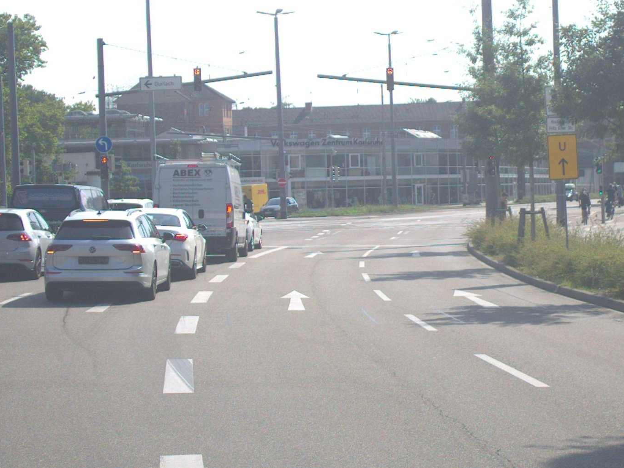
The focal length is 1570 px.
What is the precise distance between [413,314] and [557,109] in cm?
1054

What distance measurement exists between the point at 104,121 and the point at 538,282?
28732mm

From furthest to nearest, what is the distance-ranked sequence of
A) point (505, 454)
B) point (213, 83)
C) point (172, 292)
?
point (213, 83) → point (172, 292) → point (505, 454)

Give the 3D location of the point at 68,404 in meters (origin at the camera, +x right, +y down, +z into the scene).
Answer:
(-1.87, 1.30, 12.08)

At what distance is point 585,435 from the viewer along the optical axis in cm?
1030

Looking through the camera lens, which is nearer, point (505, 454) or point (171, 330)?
point (505, 454)

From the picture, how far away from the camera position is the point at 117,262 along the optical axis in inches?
964

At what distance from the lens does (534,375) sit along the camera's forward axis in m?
13.7

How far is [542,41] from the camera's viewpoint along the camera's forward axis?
120ft

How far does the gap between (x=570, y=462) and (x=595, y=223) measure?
82.3 ft

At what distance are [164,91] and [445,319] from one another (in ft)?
119

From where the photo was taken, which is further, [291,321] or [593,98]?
[593,98]

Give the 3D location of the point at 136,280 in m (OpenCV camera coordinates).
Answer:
(-2.73, 0.73, 24.44)

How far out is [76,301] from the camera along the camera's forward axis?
24.8 metres

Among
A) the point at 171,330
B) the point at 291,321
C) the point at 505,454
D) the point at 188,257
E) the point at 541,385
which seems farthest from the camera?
the point at 188,257

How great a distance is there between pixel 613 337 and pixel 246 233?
71.9 feet

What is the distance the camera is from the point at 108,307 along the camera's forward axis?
2336 cm

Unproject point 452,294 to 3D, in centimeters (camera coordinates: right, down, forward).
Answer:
(234, 100, 2605)

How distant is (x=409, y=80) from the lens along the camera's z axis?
5613 cm

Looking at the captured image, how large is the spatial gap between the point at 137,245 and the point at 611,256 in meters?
7.88

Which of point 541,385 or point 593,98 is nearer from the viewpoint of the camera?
point 541,385

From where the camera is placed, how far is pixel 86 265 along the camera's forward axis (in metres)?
24.4

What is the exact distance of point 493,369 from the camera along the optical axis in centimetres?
1439
